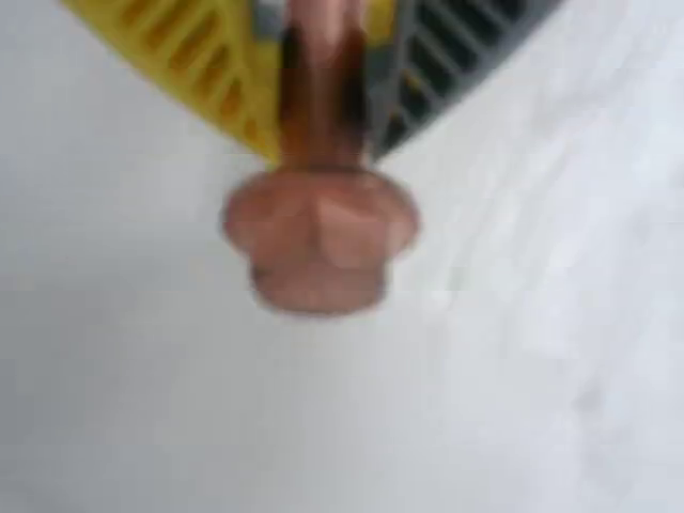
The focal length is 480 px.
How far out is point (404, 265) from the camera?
0.624 ft

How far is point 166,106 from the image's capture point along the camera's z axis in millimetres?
181

